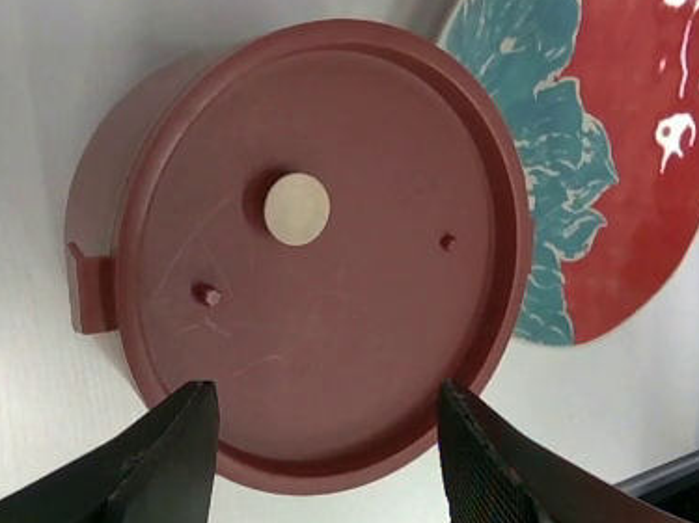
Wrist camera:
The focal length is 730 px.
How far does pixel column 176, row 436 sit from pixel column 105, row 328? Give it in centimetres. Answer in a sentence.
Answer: It's about 9.0 centimetres.
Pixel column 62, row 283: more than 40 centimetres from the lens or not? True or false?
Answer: False
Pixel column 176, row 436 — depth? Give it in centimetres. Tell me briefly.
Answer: 11.0 centimetres or so.
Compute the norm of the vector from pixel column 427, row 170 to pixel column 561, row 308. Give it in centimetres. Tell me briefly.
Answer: Looks like 18.3 centimetres.
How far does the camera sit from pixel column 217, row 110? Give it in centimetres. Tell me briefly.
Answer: Roughly 19.8 centimetres from the viewpoint.
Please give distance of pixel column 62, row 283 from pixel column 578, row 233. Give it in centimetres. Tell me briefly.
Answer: approx 26.8 centimetres
